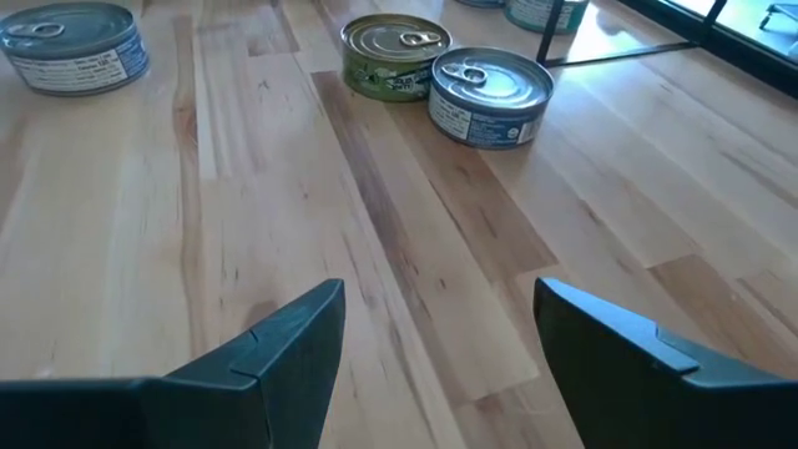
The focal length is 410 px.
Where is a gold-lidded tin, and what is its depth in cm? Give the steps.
Location: (394, 43)
Endpoints: (343, 57), (435, 57)
Span in the image = 435 - 343 = 92 px
Physical span ≈ 7.0 cm
Distance = focal length · physical span / span in the image = 410 · 7.0 / 92 = 31.2 cm
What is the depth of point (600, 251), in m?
0.226
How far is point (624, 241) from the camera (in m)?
0.233
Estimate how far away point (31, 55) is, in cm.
26.5
